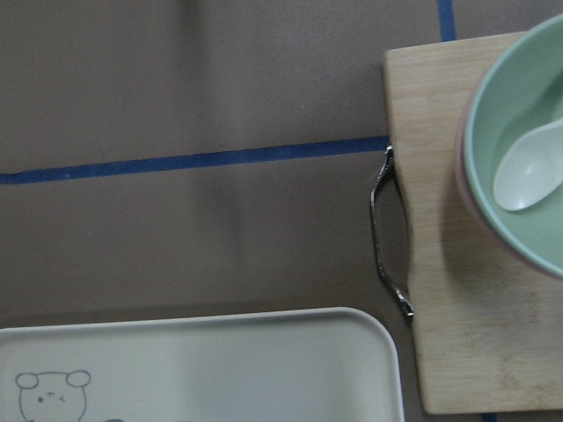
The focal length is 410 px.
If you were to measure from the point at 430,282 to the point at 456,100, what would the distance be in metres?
0.12

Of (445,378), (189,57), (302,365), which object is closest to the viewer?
(445,378)

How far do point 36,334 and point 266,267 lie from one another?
0.591 ft

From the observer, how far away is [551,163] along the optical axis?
0.22m

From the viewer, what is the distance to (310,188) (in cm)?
28.9

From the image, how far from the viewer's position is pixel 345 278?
28.3cm

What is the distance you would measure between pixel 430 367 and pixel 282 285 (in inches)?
4.29

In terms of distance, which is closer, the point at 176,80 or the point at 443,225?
the point at 443,225

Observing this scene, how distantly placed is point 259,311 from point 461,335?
134 millimetres

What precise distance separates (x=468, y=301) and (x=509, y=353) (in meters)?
0.04

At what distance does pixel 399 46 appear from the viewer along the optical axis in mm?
287

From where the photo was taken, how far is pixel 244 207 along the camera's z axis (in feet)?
0.97

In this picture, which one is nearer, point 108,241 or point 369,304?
point 369,304

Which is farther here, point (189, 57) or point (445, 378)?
point (189, 57)

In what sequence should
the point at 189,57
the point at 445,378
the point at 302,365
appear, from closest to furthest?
the point at 445,378, the point at 302,365, the point at 189,57

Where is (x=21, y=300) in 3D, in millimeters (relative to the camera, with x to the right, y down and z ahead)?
(-202, 70, 313)

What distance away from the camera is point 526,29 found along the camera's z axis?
276mm

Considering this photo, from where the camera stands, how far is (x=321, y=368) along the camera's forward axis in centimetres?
28.1

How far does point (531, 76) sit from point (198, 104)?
0.705 ft

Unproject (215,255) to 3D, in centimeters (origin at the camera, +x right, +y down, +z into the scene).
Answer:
(-4.9, 3.3, 29.6)

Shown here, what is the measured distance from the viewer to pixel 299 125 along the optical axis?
29.3 centimetres

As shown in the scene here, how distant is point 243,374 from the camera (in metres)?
0.29

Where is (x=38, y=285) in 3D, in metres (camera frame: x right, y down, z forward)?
(-0.188, 0.058, 0.312)
